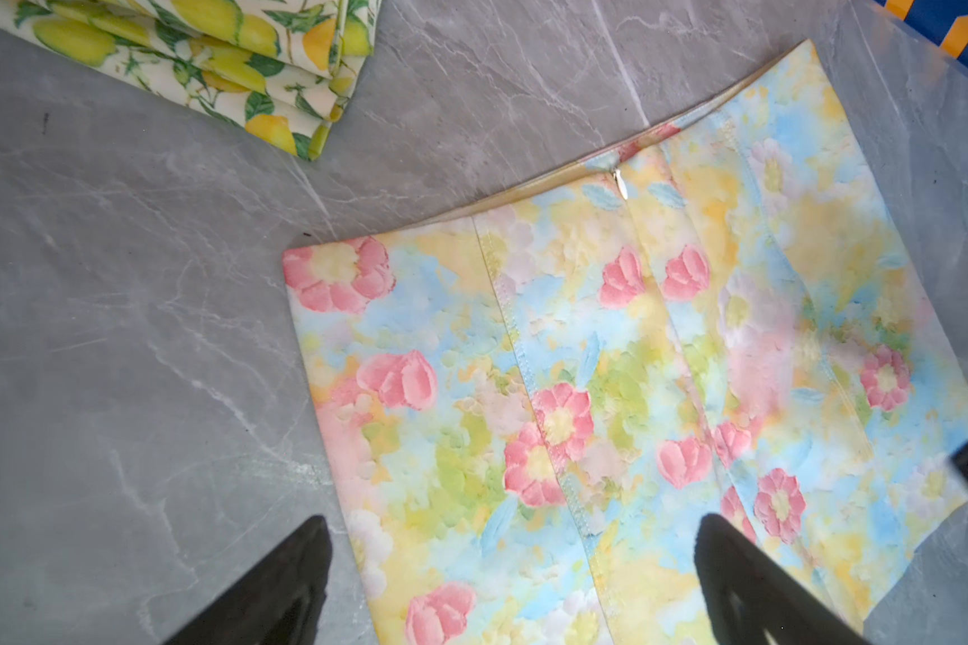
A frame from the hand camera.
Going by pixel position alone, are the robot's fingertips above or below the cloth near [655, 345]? Below
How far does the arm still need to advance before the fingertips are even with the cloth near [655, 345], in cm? Roughly 14 centimetres
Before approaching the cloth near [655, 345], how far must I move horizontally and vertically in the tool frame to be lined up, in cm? Right: 9 centimetres, down: 3 centimetres
